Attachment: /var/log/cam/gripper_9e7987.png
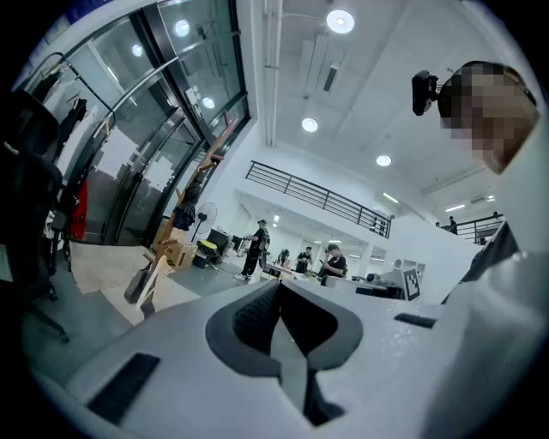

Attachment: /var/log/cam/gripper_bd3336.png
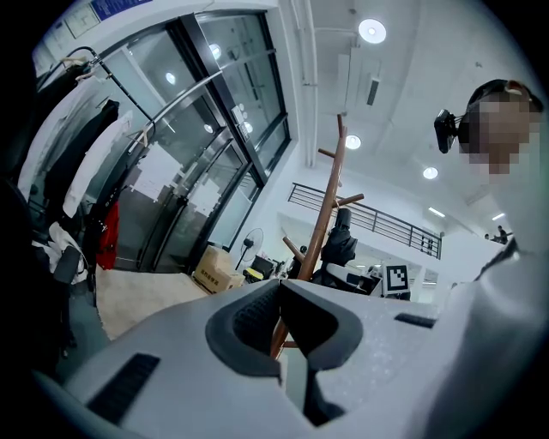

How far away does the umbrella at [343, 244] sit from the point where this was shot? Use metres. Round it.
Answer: It's roughly 0.3 m from the lens.
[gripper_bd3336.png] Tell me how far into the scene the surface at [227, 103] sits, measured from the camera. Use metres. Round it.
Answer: Roughly 1.4 m.
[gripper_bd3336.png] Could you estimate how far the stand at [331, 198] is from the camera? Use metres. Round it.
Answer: About 0.4 m from the camera.
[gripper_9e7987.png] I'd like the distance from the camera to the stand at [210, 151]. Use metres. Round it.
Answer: 0.6 m from the camera.
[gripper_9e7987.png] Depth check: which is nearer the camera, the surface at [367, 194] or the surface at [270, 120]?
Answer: The surface at [270, 120] is closer.
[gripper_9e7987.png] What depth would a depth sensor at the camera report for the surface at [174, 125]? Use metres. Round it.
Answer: Roughly 1.5 m.
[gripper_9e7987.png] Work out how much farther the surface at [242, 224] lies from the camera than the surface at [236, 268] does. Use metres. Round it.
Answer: My estimate is 2.5 m.
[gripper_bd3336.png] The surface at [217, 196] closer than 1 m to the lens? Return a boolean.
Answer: false
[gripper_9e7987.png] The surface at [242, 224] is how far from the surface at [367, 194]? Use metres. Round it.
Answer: Roughly 5.7 m.
